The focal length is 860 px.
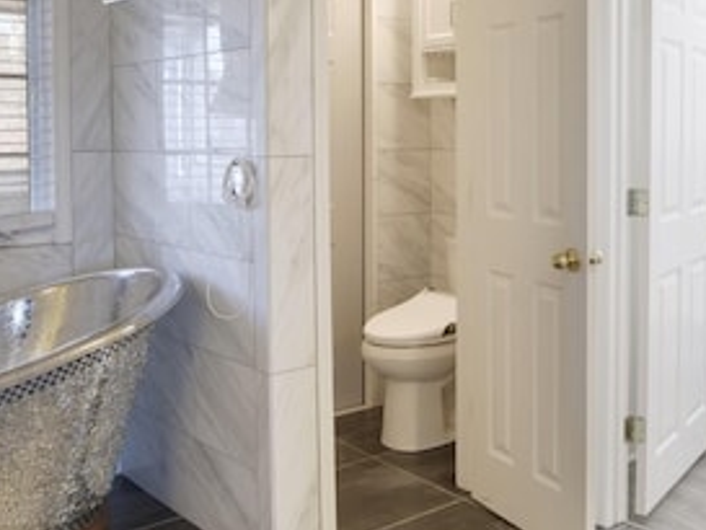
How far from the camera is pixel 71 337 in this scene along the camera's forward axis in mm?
3051

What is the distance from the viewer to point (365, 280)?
3987 millimetres

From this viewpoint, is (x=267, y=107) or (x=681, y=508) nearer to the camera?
(x=267, y=107)

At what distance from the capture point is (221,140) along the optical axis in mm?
2695

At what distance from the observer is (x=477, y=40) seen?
281 centimetres

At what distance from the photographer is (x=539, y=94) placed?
8.38 feet

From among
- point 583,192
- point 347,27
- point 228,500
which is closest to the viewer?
point 583,192

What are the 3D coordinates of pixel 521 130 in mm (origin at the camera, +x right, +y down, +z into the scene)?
(536, -427, 2641)

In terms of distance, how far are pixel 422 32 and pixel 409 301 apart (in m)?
1.20

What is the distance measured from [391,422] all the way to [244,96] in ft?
5.35

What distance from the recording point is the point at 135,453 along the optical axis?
3398 millimetres

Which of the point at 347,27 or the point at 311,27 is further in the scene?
the point at 347,27

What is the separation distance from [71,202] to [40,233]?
150 millimetres

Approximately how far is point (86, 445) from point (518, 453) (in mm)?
1294

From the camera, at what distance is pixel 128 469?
136 inches

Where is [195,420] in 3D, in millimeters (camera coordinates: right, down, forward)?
(-501, 497, 2980)

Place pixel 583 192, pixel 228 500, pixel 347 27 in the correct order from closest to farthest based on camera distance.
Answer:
pixel 583 192, pixel 228 500, pixel 347 27

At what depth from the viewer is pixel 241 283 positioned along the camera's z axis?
2645 millimetres

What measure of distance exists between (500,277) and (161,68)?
1354mm

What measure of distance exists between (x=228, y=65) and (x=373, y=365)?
4.73 ft

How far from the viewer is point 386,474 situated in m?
3.37

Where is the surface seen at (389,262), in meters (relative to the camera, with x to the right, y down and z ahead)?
(0.18, -0.02, 3.99)
